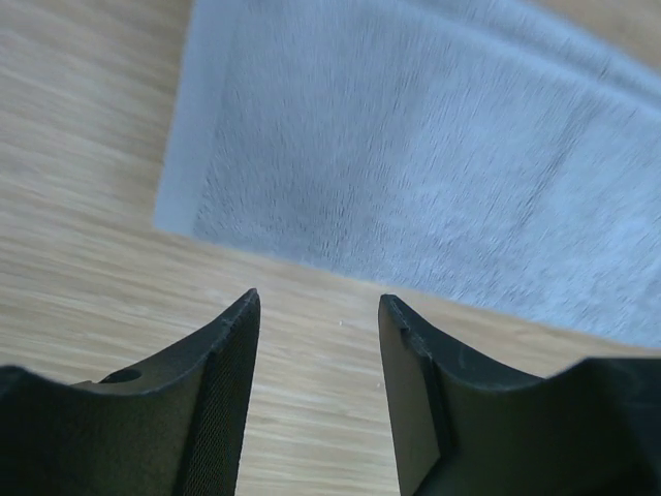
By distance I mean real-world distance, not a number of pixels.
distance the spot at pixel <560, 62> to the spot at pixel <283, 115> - 12.3 cm.
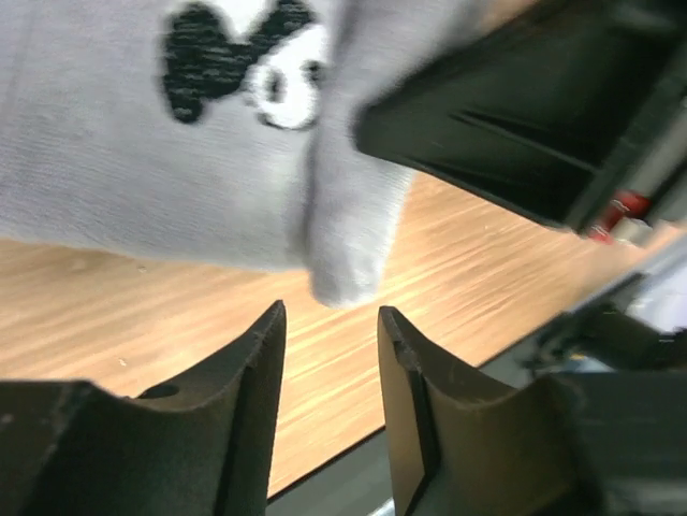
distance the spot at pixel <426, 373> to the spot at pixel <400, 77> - 10.2 cm.
